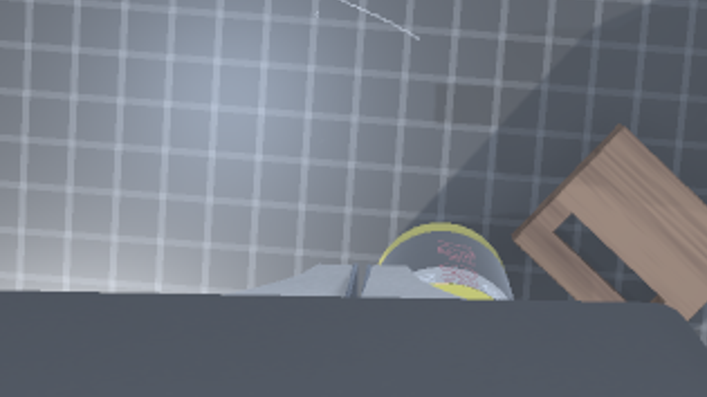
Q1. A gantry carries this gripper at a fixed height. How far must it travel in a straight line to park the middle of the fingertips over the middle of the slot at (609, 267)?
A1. About 8.9 centimeters.

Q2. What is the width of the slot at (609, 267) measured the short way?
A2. About 1.0 centimeters.

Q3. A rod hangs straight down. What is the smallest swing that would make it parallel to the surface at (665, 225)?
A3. About 90 deg.

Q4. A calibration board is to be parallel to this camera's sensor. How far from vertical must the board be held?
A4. About 79 deg.

